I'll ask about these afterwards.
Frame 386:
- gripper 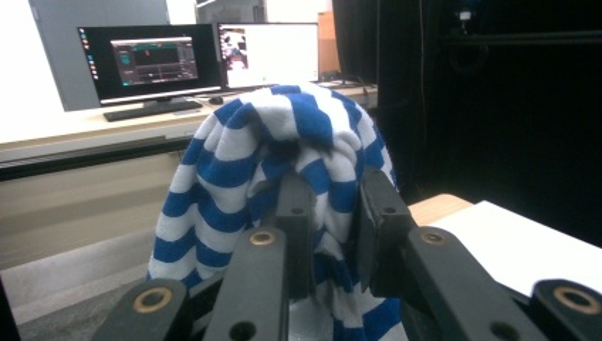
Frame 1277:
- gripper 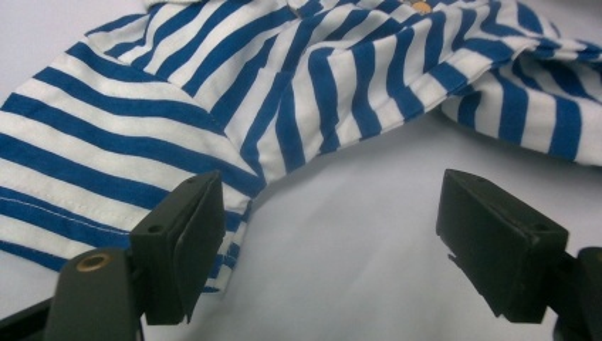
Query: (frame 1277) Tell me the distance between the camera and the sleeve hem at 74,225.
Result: 11.2 cm
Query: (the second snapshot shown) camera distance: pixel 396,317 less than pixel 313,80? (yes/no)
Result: yes
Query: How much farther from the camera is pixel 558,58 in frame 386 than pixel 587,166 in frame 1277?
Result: 90.0 cm
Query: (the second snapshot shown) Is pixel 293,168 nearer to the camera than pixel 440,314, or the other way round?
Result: pixel 440,314
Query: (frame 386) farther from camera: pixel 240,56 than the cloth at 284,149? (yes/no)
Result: yes
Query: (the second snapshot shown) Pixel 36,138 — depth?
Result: 12.8 cm
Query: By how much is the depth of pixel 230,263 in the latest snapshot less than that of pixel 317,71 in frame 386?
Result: 180.6 cm
